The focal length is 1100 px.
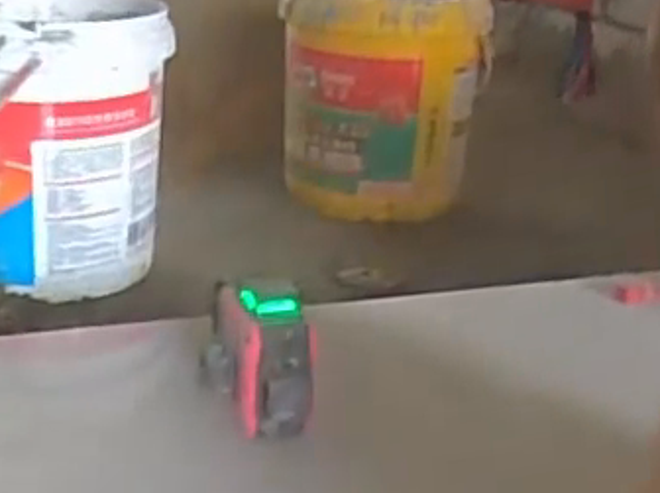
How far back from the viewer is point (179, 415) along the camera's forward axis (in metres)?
1.078

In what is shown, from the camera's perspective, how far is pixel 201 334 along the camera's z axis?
1133mm

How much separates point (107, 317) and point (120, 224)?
14.8 cm

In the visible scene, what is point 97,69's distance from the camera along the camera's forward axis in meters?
1.249

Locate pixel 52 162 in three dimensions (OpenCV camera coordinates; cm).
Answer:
(-31.9, -9.7, 124.6)

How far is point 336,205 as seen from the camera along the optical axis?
1863 millimetres

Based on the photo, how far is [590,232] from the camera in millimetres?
1651

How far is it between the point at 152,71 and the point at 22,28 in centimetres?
17.3

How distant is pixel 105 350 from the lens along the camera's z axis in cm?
109.2

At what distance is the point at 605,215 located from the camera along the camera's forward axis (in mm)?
1647

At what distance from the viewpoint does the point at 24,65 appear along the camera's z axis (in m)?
1.206

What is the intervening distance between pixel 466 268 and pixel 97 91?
62.6cm

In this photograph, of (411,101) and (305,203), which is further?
(305,203)

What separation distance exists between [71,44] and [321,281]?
0.545 meters

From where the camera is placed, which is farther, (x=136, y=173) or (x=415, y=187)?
(x=415, y=187)

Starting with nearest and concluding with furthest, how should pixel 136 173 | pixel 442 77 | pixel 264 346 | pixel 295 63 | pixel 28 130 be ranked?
pixel 264 346, pixel 28 130, pixel 136 173, pixel 442 77, pixel 295 63

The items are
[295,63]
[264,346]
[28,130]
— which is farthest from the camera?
[295,63]

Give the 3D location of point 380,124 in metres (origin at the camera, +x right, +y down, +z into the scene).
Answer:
(0.078, -0.189, 1.715)

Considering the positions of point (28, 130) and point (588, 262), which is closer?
point (28, 130)

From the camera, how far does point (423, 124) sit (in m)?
1.604

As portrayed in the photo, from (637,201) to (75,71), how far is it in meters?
0.858

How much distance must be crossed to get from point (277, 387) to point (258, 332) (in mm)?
47

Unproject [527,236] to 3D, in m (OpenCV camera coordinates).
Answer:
(0.286, -0.015, 1.629)
